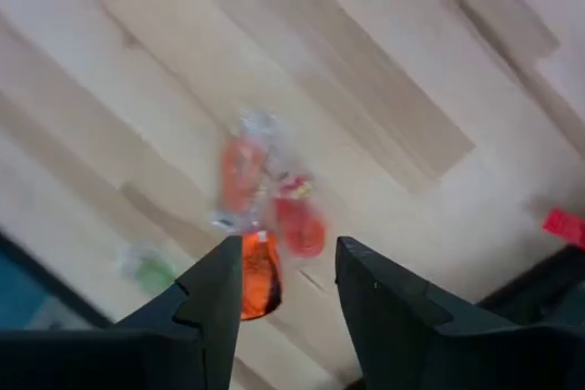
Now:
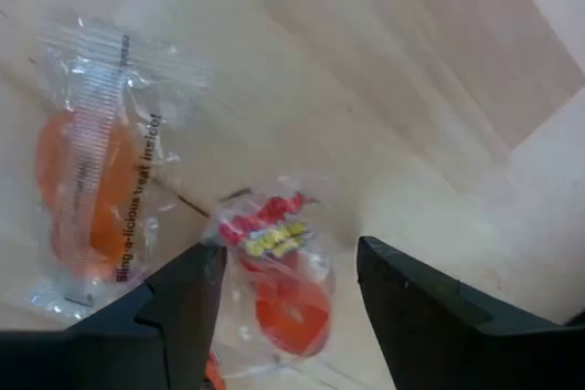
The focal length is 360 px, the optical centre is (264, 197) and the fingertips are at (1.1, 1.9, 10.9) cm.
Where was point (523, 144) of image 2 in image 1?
[445, 175]
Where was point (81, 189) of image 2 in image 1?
[239, 170]
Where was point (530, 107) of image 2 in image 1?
[446, 156]
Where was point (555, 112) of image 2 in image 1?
[461, 159]
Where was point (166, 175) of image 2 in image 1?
[267, 166]
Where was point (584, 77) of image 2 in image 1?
[473, 143]
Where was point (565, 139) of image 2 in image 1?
[469, 175]
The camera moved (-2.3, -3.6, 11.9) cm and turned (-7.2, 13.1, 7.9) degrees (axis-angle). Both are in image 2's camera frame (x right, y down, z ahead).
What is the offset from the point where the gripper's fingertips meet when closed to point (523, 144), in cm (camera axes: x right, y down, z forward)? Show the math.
Same point in image 1: (445, 175)
Lens distortion: small
Corrected for the turn = (445, 175) rotated by (7.2, -13.1, -7.9) degrees = (346, 115)
Disparity in x = 346 − 523 = -177 px
Pixels from centre = 346 − 264 = 82 px
Depth = (focal length × move right − pixels from centre × move ahead) / disparity = (360 × (-2.3) − 82 × 11.9) / (-177) = (-828 − 975.8) / (-177) = -1803.8 / (-177) = 10.2 cm
Right of the camera = (x − centre x) × depth / focal length = (523 − 264) × 10.2 / 360 = 7.3 cm
Down from the camera = (y − centre y) × depth / focal length = (144 − 197) × 10.2 / 360 = -1.5 cm
From the fingertips = (right, down, depth) − fingertips = (7.3, -1.5, 10.2) − (1.1, 1.9, 10.9) = (6.2, -3.4, -0.7) cm
Between the fingers? no
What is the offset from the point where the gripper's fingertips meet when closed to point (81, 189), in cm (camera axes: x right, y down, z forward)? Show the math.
Same point in image 1: (239, 170)
Lens distortion: small
Corrected for the turn = (239, 170) rotated by (7.2, -13.1, -7.9) degrees = (145, 131)
Disparity in x = 145 − 81 = 64 px
Pixels from centre = 145 − 264 = -119 px
Depth = (focal length × move right − pixels from centre × move ahead) / disparity = (360 × (-2.3) − (-119) × 11.9) / 64 = (-828 − (-1416.1)) / 64 = 588.1 / 64 = 9.2 cm
Right of the camera = (x − centre x) × depth / focal length = (81 − 264) × 9.2 / 360 = -4.7 cm
Down from the camera = (y − centre y) × depth / focal length = (189 − 197) × 9.2 / 360 = -0.2 cm
From the fingertips = (right, down, depth) − fingertips = (-4.7, -0.2, 9.2) − (1.1, 1.9, 10.9) = (-5.8, -2.1, -1.7) cm
Between the fingers? no
